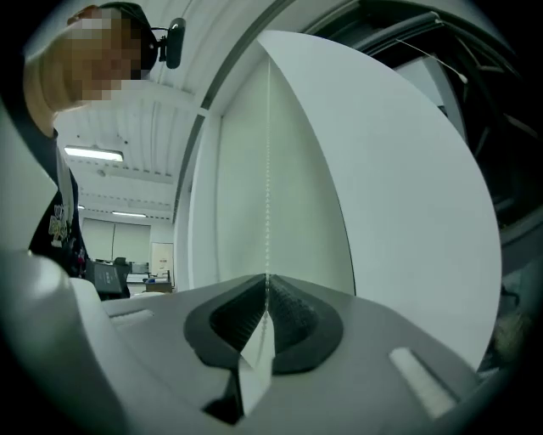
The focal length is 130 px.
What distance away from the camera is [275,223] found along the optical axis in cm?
40.8

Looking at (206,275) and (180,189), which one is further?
(180,189)

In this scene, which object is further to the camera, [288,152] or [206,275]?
[206,275]

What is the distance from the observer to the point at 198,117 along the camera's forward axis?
1120mm

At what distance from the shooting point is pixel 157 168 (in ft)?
6.005

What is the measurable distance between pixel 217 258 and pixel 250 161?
1.892 ft

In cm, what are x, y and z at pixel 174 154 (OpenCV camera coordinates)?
(-153.9, -95.9, 165.4)

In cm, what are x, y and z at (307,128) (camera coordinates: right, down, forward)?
(11.1, -26.2, 34.3)

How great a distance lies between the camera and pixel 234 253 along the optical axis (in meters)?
0.575

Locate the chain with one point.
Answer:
(267, 222)

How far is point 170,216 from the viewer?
12.685ft

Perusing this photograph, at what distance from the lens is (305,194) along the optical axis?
0.338m

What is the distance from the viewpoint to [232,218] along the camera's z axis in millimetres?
613

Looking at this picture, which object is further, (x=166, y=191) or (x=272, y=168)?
(x=166, y=191)

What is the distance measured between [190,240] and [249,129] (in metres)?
0.702

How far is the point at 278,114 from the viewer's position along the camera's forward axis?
441 millimetres

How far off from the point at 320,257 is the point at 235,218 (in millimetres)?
425

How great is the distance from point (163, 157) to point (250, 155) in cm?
211.0
